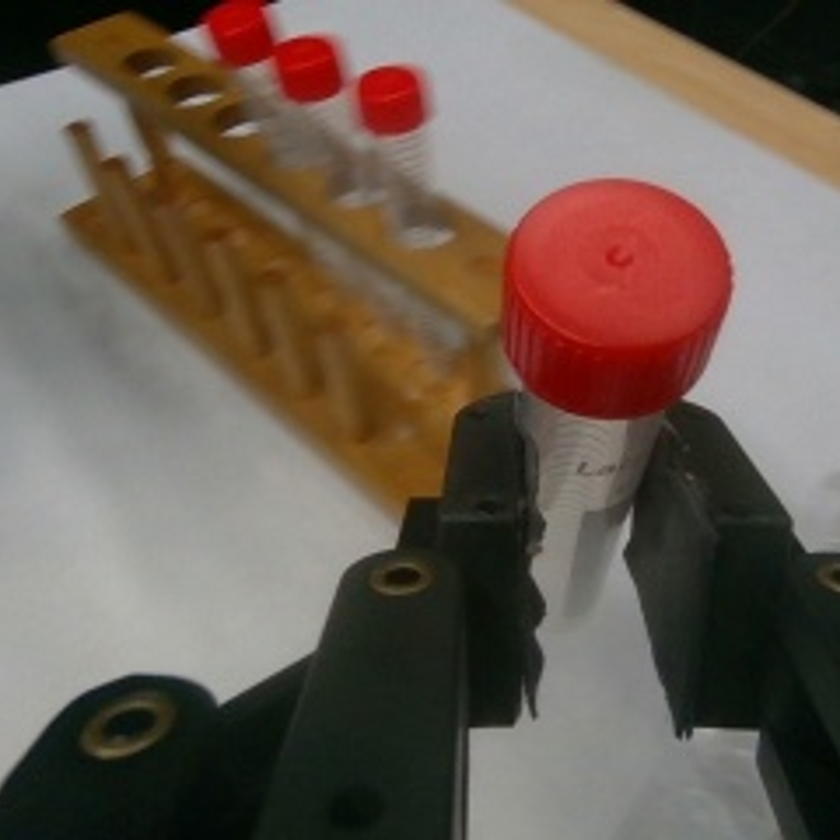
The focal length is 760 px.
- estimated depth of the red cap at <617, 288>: 6 cm
